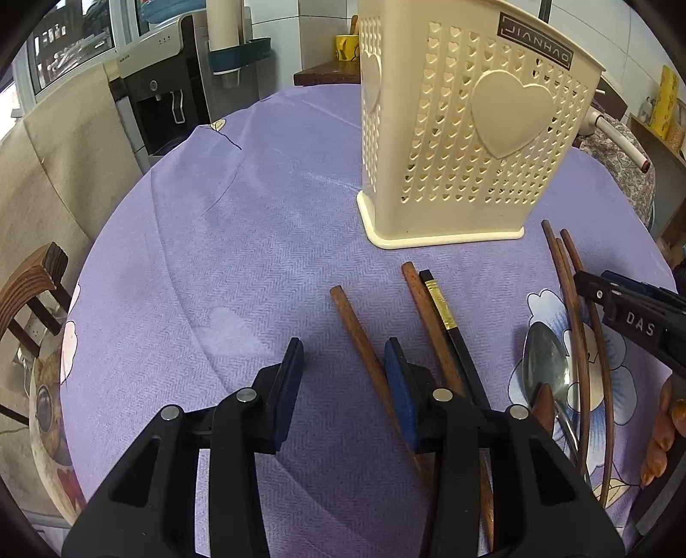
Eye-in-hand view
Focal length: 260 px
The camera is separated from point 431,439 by 0.062 meters.
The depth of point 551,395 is 0.096 meters.
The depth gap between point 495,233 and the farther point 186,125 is 0.373 meters.
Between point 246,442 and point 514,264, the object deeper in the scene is point 514,264.
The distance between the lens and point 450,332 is 0.127 meters.
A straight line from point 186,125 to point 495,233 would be 0.763 meters long.
